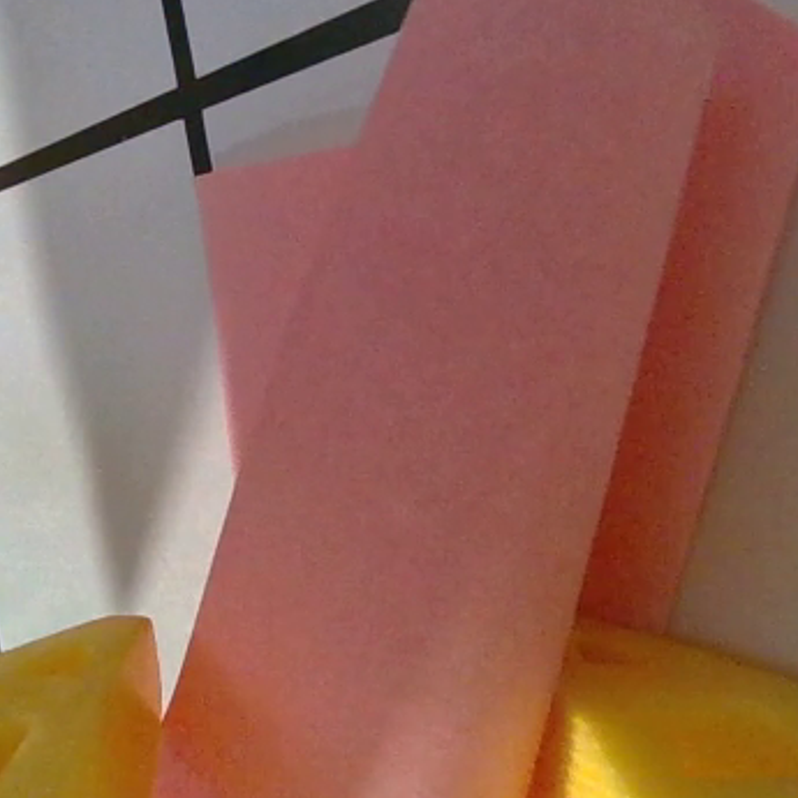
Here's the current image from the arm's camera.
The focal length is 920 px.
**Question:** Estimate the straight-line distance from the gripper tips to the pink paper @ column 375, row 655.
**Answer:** ~1.6 centimetres.

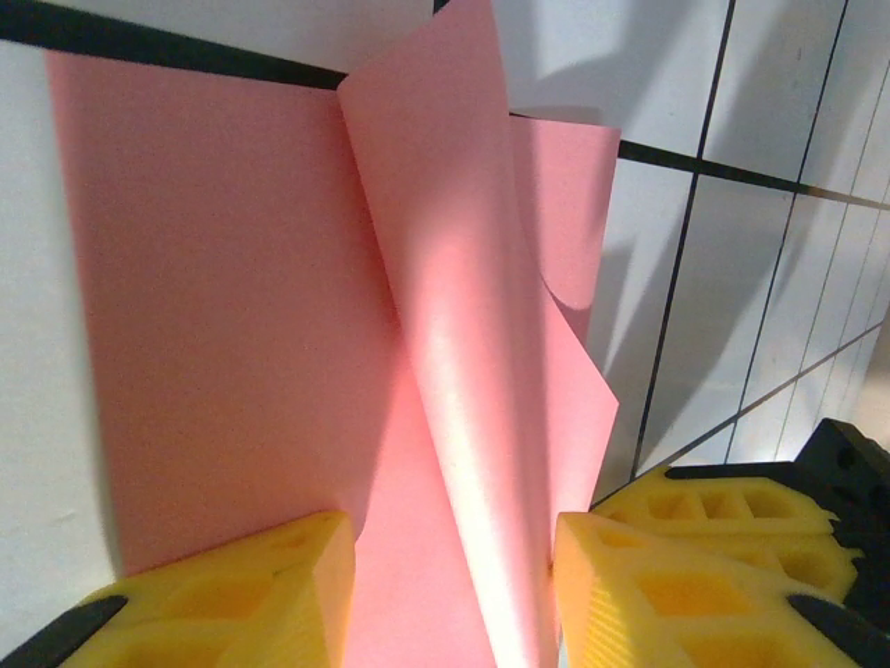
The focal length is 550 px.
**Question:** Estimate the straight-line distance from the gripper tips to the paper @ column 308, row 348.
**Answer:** ~4.1 centimetres.

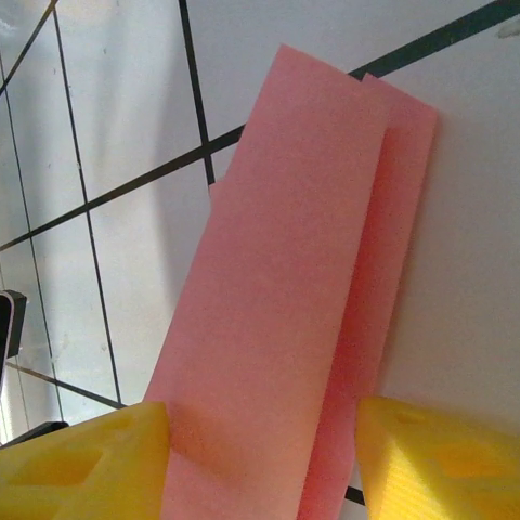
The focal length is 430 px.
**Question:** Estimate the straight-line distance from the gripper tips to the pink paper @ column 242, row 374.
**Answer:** ~1.5 centimetres.

